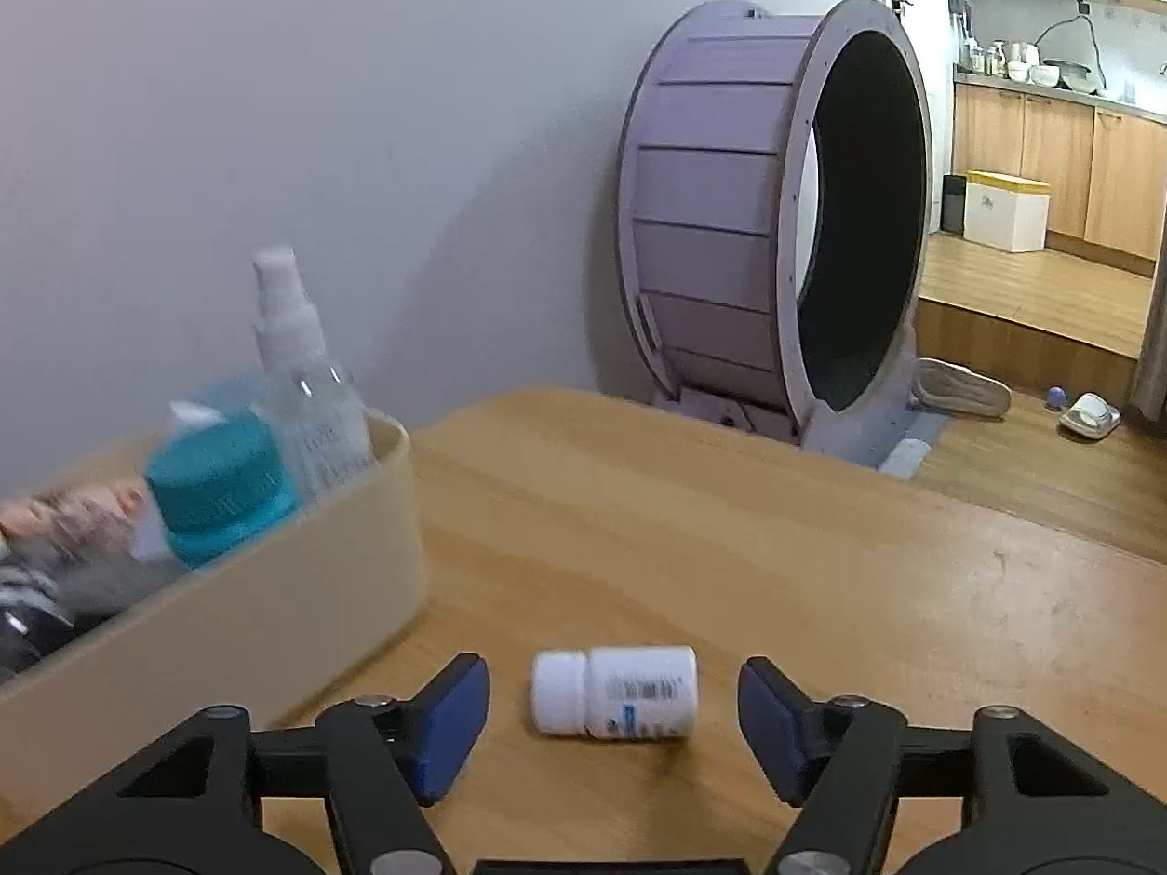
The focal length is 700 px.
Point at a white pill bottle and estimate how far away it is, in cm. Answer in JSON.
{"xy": [637, 693], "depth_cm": 19.2}
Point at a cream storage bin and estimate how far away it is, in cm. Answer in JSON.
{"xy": [1003, 207], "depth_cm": 238.3}
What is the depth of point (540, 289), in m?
1.094
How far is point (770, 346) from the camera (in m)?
0.963
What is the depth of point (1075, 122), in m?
2.247
